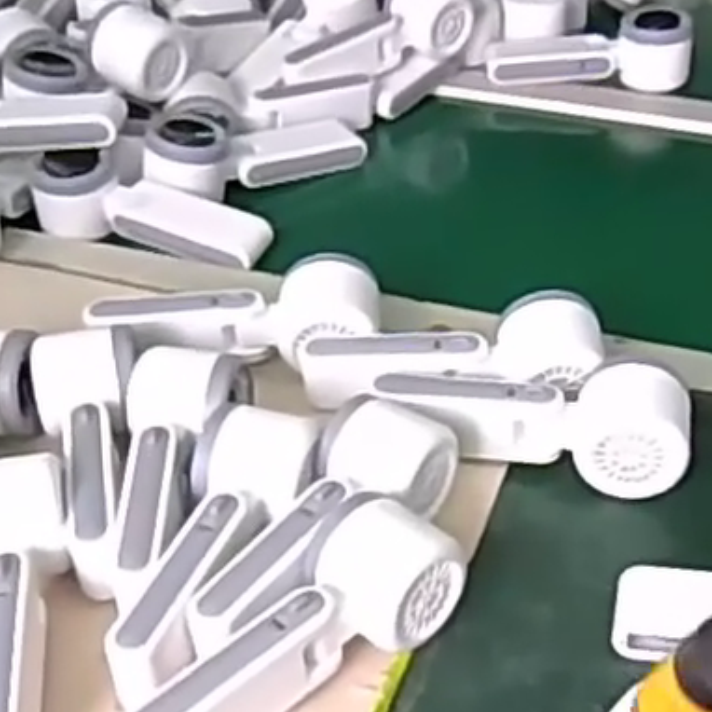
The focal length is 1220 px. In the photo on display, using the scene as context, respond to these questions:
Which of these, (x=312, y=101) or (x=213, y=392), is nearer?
(x=213, y=392)

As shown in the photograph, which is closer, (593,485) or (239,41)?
(593,485)

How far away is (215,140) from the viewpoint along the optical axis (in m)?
0.873

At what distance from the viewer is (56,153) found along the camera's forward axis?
85.2cm

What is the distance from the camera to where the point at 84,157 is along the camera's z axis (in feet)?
2.813

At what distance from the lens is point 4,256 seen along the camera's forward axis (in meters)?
0.826

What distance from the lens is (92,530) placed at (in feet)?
1.872

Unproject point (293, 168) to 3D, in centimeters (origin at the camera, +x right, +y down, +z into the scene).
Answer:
(-4.6, -13.7, 91.5)

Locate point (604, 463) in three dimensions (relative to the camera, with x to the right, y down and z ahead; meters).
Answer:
(0.127, 0.055, 0.620)

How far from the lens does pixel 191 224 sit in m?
0.834

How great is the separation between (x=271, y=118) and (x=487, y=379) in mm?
367

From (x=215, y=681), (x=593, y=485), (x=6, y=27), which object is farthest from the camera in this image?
(x=6, y=27)

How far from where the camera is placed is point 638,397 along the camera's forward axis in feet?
2.019

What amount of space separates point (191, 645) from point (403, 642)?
0.093 meters

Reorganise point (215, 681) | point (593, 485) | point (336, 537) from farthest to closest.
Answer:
1. point (593, 485)
2. point (336, 537)
3. point (215, 681)

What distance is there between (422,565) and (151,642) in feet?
0.396

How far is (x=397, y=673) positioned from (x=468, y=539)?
0.322 ft

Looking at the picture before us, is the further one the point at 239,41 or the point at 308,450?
the point at 239,41

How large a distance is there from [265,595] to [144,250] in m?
0.370

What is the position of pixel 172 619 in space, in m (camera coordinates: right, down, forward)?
(-0.079, 0.113, 0.521)

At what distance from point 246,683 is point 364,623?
0.206ft

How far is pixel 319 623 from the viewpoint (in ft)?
1.686

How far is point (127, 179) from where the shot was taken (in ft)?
2.833
